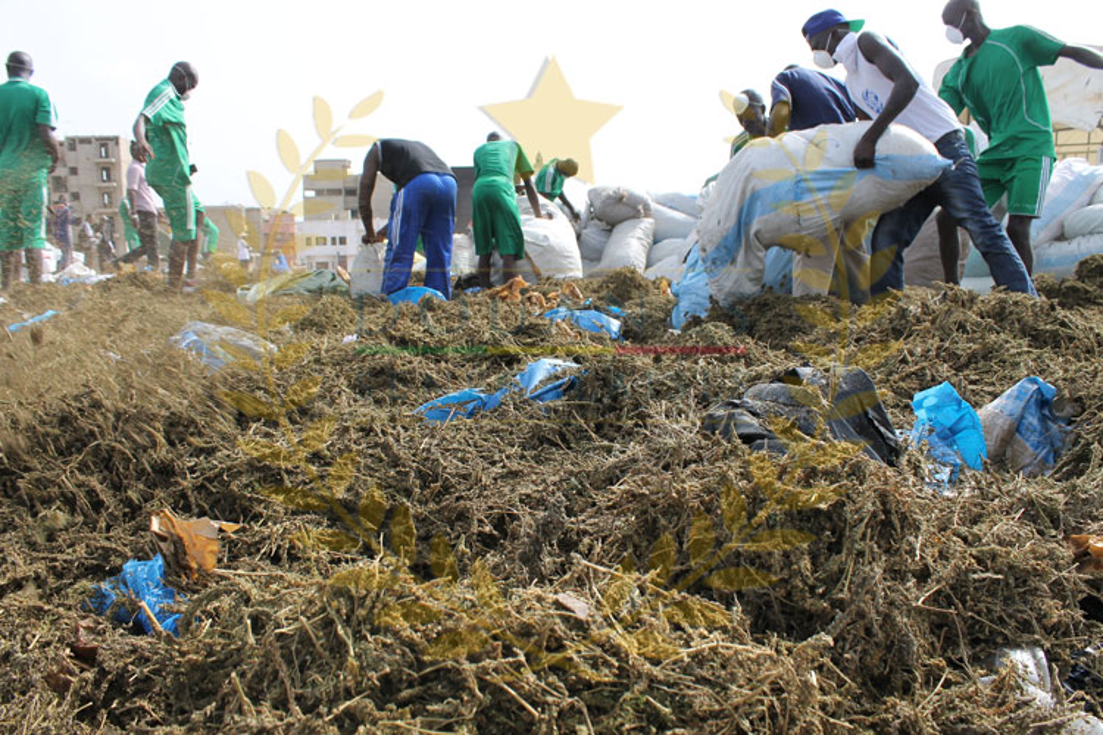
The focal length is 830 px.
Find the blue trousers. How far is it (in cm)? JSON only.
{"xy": [959, 209], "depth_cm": 440.4}
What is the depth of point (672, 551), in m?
2.178
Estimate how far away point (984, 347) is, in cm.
336.3
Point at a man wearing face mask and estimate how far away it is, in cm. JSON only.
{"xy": [928, 119], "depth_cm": 452.5}
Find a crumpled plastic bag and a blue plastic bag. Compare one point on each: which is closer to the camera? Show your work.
Crumpled plastic bag: pixel (949, 431), depth ~ 279.2 cm
Blue plastic bag: pixel (494, 400), depth ~ 311.5 cm
Comparison: 279.2 < 311.5
Answer: crumpled plastic bag
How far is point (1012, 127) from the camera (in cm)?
489.6
